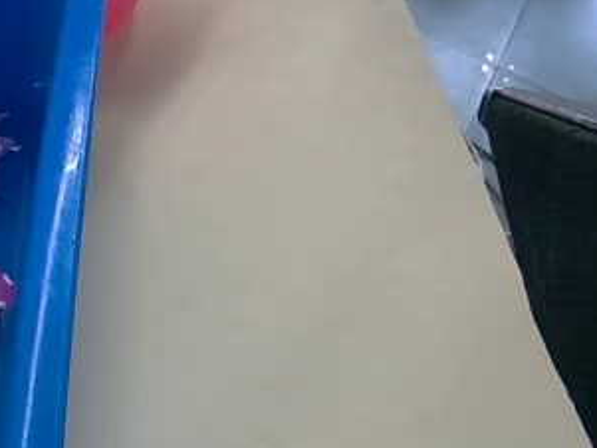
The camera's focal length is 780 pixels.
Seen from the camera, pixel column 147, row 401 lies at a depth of 21.2cm.
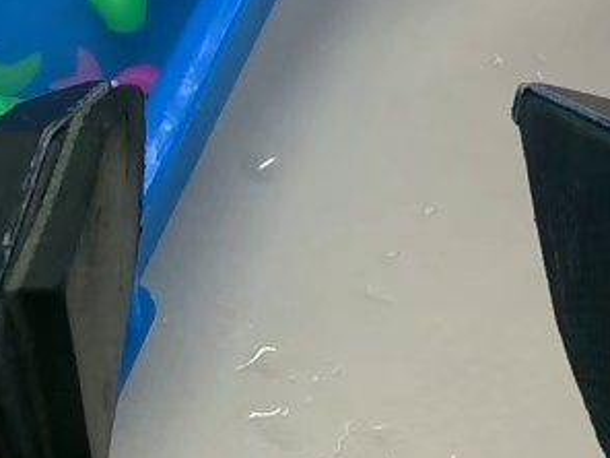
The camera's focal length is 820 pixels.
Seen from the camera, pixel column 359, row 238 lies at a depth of 24.3cm.
